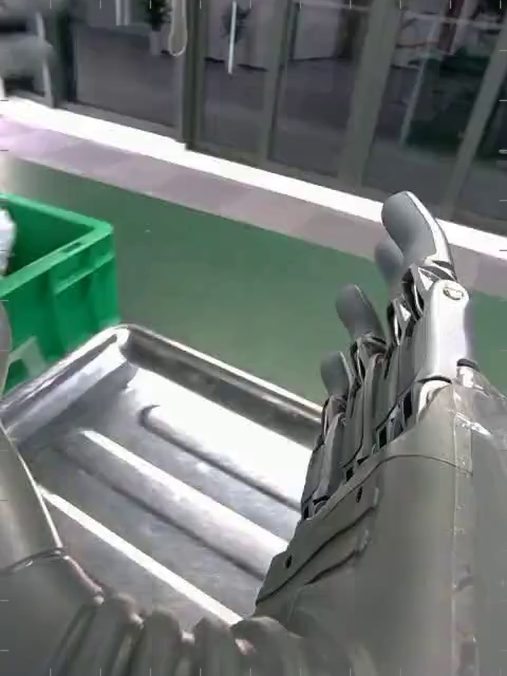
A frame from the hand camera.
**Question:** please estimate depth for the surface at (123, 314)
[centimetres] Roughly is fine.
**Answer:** approx. 51 centimeters

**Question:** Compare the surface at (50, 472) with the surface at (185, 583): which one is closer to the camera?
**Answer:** the surface at (185, 583)

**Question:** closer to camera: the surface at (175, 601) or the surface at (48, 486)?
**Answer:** the surface at (175, 601)

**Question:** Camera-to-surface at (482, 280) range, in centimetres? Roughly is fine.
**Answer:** approx. 223 centimeters

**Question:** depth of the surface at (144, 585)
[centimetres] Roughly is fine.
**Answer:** approx. 23 centimeters

